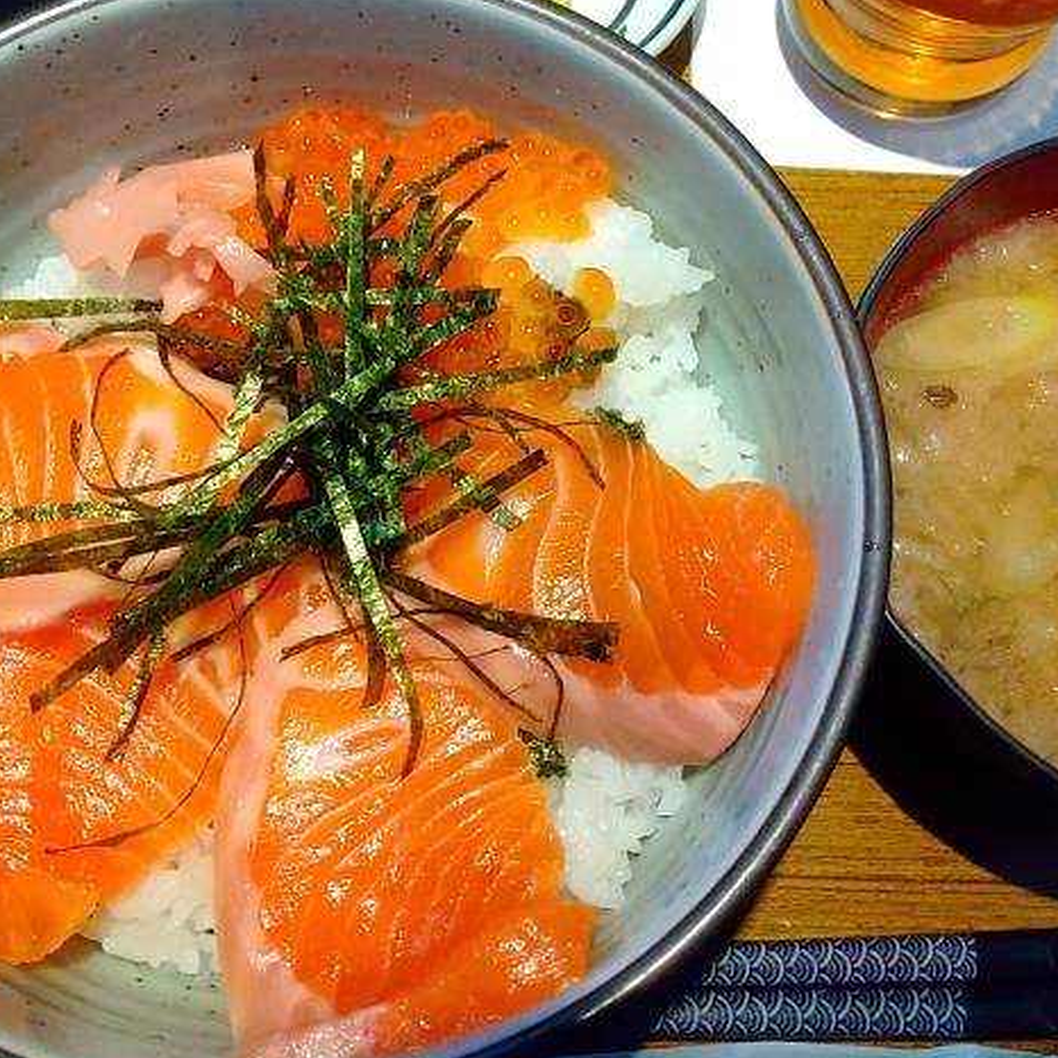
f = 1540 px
Q: Who's farther from the camera here, the chopsticks seen at x=841, y=991 or the salmon sashimi slice seen at x=380, y=857?
A: The chopsticks
Q: What depth would a depth sensor at the camera report for the dried seaweed garnish seen at x=321, y=441 (centimeters)?
A: 22.6cm
Q: In the actual world, the dried seaweed garnish seen at x=321, y=441 is how far from the salmon sashimi slice seen at x=380, y=857 (centimeters)?
A: 6.0cm
Q: I'm about to grab the salmon sashimi slice seen at x=380, y=857. How wide is it (centimeters)?
A: 4.7cm
